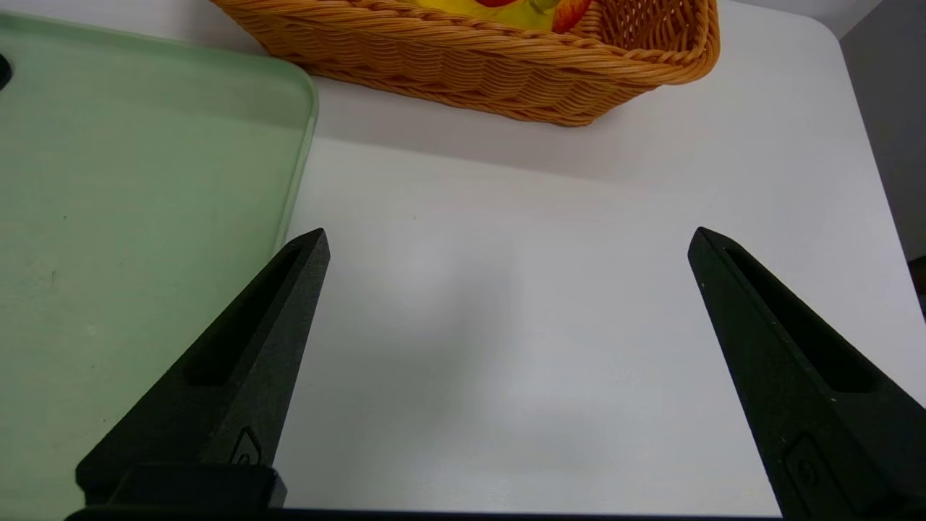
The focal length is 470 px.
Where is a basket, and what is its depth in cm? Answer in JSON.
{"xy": [458, 60], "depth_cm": 25.8}
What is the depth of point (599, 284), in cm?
27.9
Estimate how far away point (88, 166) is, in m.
0.261
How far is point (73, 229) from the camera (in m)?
0.247
